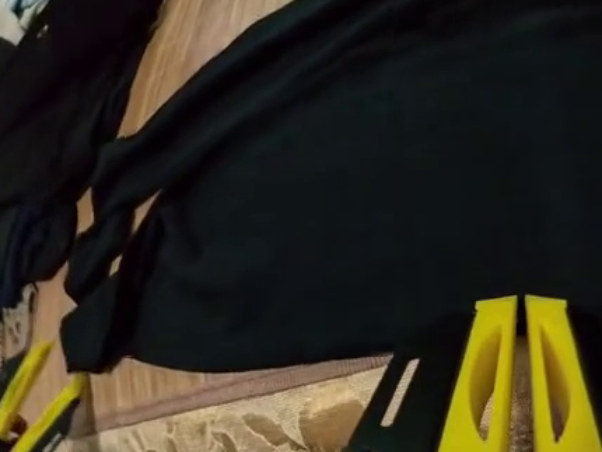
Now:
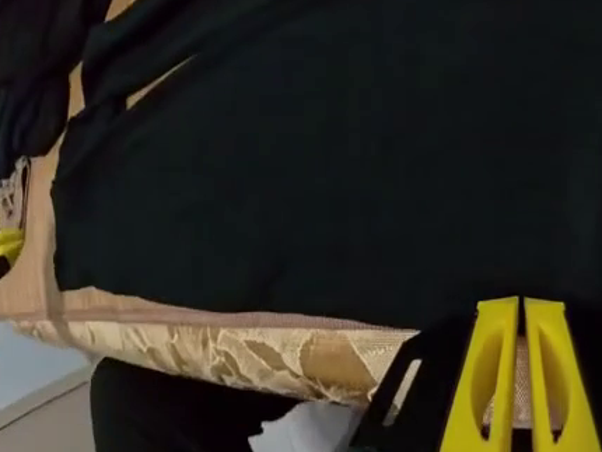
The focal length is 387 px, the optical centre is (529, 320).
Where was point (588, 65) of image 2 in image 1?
[528, 90]
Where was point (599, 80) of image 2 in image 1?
[539, 98]
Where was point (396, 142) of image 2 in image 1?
[379, 187]
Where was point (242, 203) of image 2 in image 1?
[242, 274]
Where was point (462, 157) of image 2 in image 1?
[437, 184]
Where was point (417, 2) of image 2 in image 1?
[384, 81]
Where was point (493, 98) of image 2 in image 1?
[456, 133]
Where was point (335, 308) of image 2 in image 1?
[331, 354]
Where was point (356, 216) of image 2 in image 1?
[347, 258]
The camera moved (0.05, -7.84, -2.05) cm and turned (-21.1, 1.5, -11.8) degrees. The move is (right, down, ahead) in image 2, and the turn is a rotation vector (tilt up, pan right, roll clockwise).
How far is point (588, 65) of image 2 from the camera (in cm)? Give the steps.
In image 1: (528, 90)
Lens distortion: too large to triangulate
Depth by eye ≈ 17.4 cm
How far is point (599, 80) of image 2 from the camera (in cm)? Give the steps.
In image 1: (539, 98)
Lens distortion: too large to triangulate
Depth by eye ≈ 17.5 cm
